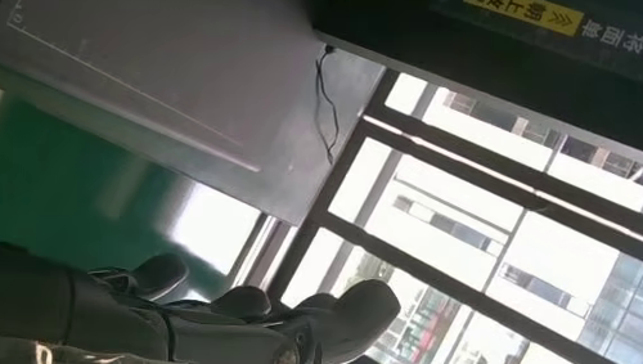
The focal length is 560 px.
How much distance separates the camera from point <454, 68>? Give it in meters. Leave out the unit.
0.462

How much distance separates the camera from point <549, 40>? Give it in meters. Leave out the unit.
0.445

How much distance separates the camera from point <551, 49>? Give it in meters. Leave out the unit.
0.444

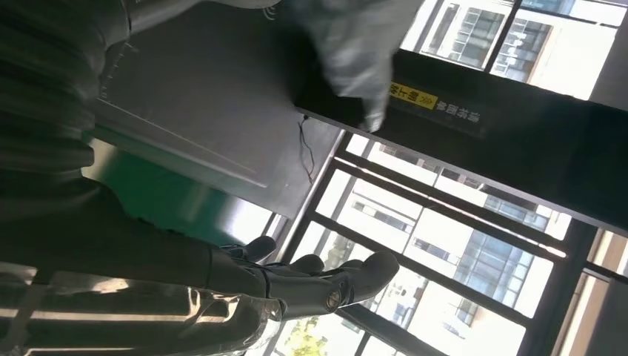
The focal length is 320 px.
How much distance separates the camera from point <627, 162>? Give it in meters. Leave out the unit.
0.366

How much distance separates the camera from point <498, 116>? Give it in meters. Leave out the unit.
0.420

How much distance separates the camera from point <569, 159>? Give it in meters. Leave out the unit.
0.385

